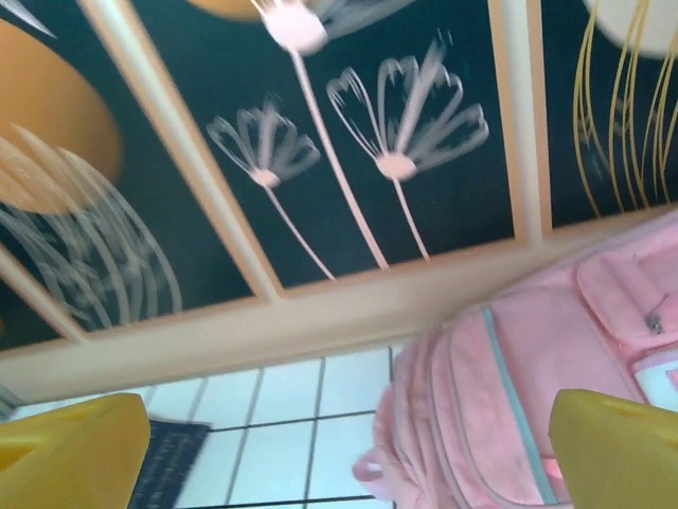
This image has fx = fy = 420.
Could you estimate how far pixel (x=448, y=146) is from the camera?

44.4 cm.

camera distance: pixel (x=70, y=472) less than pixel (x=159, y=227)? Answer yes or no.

Yes.

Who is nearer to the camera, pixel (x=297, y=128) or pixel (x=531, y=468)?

Pixel (x=531, y=468).

